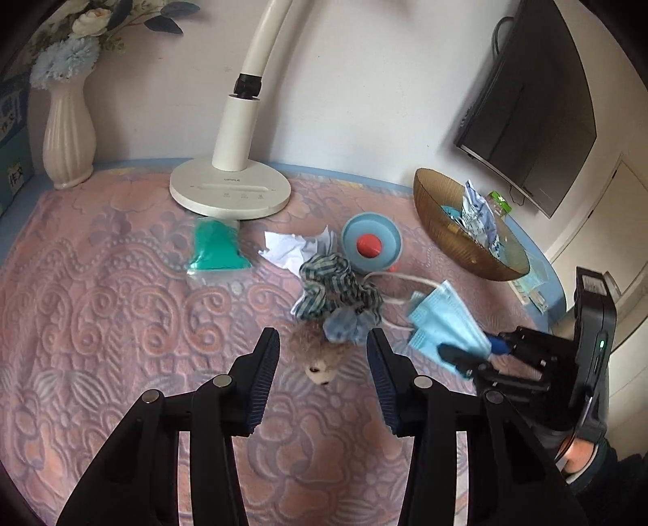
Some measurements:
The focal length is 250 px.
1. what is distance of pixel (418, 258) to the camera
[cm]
32.2
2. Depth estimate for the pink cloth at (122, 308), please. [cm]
14.2
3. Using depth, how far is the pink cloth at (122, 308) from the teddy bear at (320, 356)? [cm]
15.8
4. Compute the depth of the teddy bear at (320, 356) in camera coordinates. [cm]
17.9
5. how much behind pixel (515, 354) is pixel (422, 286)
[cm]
11.2
